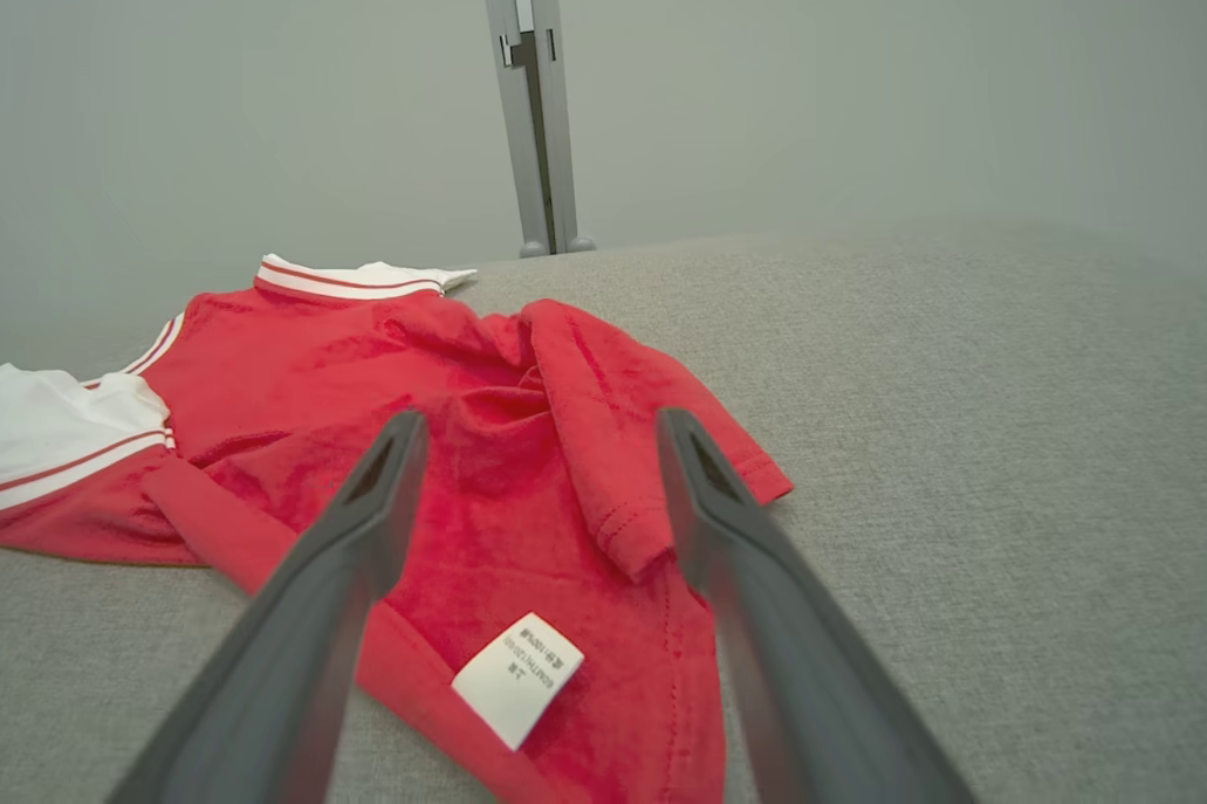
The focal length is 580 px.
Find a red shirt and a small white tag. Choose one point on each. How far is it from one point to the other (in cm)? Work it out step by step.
Red shirt: at (521, 512), depth: about 20.6 cm
Small white tag: at (518, 678), depth: about 16.1 cm
Offset in the image plane: about 3.7 cm
Depth offset = 20.6 - 16.1 = 4.5 cm
Total distance = sqrt(offset in the image plane^2 + depth offset^2) = sqrt(3.7^2 + 4.5^2) = 5.8 cm
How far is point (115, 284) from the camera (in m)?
0.922
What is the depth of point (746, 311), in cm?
33.9
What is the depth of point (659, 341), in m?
0.323
